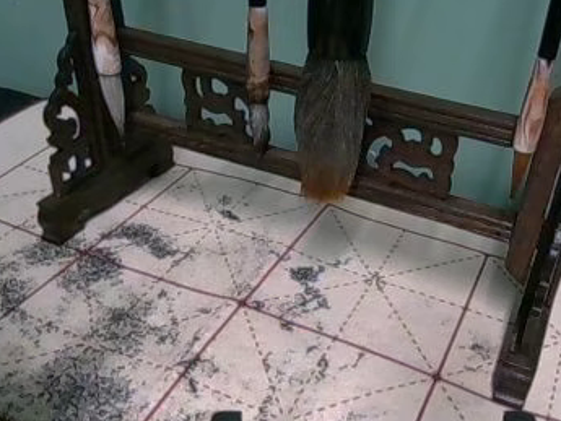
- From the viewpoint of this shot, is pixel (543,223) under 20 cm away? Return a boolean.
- False
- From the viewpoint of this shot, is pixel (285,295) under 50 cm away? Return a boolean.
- True
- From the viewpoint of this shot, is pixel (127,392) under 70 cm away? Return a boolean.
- True
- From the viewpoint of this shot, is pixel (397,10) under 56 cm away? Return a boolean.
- True
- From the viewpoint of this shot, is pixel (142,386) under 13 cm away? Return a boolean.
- False
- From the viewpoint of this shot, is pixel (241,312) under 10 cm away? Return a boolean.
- False
